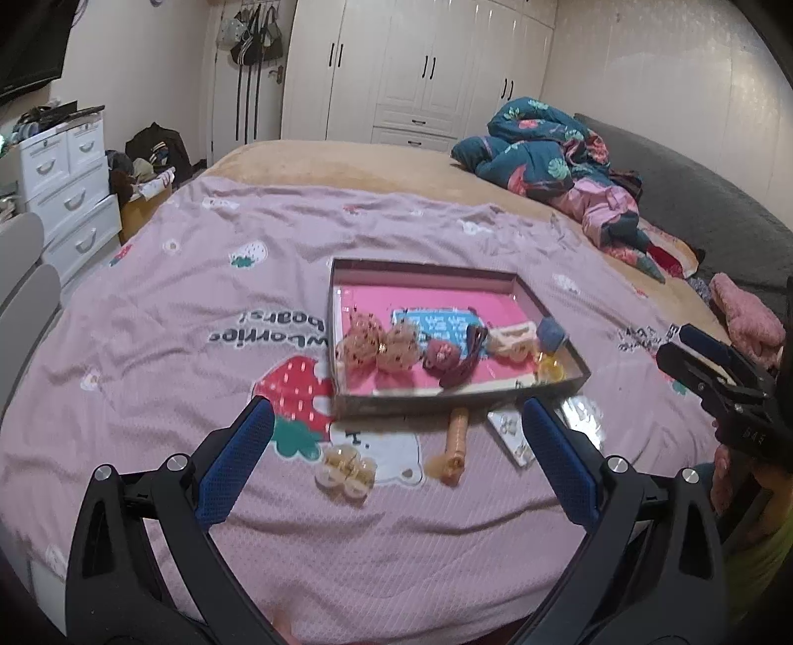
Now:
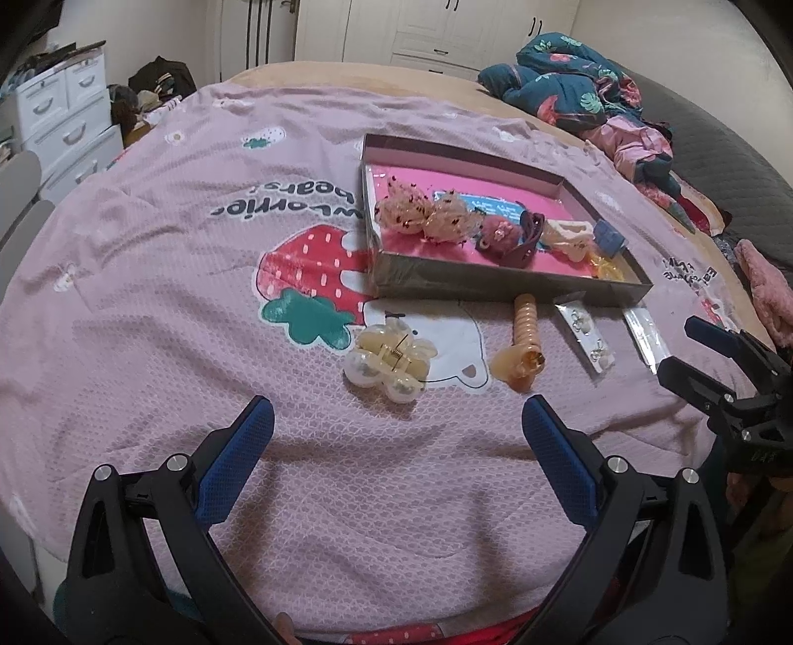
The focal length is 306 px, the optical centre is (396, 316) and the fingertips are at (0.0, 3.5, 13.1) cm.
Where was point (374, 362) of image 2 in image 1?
[335, 473]
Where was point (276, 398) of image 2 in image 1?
[271, 495]
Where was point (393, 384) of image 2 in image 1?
[348, 486]
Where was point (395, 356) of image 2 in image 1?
[348, 469]
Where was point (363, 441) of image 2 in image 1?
[328, 523]
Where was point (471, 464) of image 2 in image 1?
[405, 538]
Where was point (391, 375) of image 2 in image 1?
[346, 481]
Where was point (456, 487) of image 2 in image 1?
[393, 553]
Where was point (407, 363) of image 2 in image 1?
[356, 473]
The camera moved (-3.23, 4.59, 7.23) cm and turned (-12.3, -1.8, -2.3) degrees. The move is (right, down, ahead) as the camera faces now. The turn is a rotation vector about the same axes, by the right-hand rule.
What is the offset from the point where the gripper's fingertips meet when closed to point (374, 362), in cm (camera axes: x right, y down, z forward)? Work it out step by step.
In image 1: (335, 473)
Lens distortion: too large to triangulate
Depth by eye: about 15.5 cm
Right of the camera = (x - centre x) * depth / focal length = (374 - 396) * 15.5 / 306 = -1.1 cm
Down from the camera = (y - centre y) * depth / focal length = (362 - 316) * 15.5 / 306 = 2.3 cm
From the fingertips = (right, down, depth) - fingertips = (-1.1, 2.3, 15.5) - (0.0, 3.5, 13.1) = (-1.1, -1.2, 2.4) cm
Would closing now pinch that exact spot? no
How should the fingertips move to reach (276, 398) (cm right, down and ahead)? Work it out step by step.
In image 1: (271, 495)
Lens distortion: too large to triangulate
Depth by eye: about 14.4 cm
Right of the camera: about -6.1 cm
Down from the camera: about 4.2 cm
From the fingertips = (right, down, depth) - fingertips = (-6.1, 4.2, 14.4) - (0.0, 3.5, 13.1) = (-6.1, 0.7, 1.3) cm
Would closing now pinch that exact spot? no
